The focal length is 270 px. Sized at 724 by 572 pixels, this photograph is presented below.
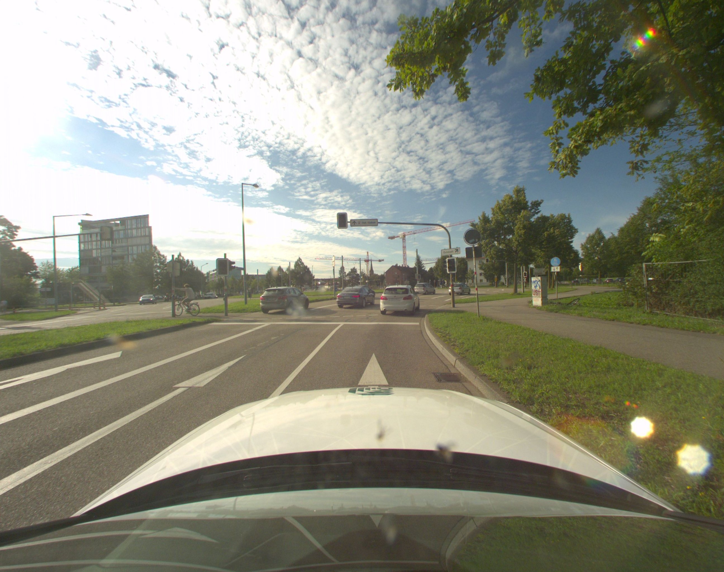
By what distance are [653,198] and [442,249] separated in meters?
12.0

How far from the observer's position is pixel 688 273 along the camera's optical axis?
8.66 m

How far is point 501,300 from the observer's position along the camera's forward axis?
19.8m

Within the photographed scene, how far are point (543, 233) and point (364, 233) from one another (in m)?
16.2

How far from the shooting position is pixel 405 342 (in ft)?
24.2

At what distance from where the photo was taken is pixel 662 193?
544cm

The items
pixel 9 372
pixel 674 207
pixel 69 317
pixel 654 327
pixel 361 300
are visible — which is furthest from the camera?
pixel 69 317

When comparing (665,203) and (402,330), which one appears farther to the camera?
(402,330)

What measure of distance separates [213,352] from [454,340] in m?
5.85

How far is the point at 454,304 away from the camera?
63.3ft

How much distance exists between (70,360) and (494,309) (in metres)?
15.6

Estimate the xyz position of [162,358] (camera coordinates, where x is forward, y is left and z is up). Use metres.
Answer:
(5.98, 4.53, -1.61)

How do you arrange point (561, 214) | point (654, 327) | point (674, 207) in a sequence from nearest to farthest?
1. point (654, 327)
2. point (674, 207)
3. point (561, 214)

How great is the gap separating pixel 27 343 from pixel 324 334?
25.9 feet

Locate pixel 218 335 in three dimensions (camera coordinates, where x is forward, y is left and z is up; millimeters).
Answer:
(8844, 4843, -1661)

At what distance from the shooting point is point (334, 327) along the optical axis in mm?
10090

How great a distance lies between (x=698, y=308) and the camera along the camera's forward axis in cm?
852

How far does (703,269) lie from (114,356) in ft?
53.0

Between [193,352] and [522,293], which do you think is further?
[522,293]

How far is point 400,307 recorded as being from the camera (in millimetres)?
13370

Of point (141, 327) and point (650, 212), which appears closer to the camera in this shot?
point (650, 212)

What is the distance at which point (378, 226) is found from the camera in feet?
57.4

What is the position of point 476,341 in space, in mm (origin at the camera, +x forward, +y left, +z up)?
(6352, -2555, -1311)
